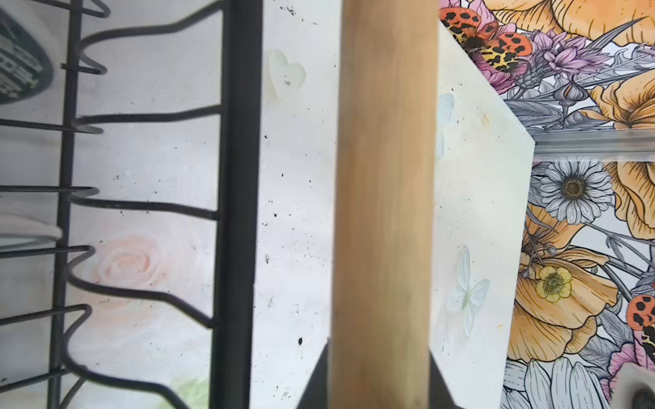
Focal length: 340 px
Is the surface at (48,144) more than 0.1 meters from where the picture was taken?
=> Yes.
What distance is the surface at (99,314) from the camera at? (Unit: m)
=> The z-distance from the camera to the surface at (99,314) is 0.212 meters.
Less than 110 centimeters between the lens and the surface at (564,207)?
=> Yes.
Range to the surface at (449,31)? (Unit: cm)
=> Seen from the camera, the surface at (449,31) lies at a depth of 42.5 centimeters.
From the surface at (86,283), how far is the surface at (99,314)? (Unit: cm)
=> The actual distance between the surface at (86,283) and the surface at (99,314) is close to 1.8 centimeters.
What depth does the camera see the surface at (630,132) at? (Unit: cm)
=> The estimated depth of the surface at (630,132) from the camera is 50.7 centimeters.
